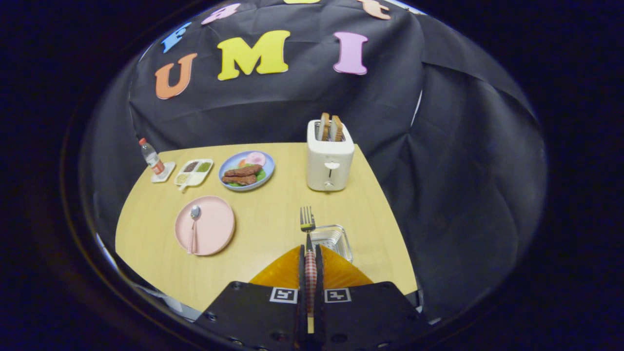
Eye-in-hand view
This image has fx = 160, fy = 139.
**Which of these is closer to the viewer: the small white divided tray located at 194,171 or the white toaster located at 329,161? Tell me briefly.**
That would be the white toaster.

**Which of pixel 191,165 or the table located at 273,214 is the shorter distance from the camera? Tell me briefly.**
Should be the table located at 273,214.

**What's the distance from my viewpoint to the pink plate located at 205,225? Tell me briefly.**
Roughly 343 millimeters from the viewpoint.

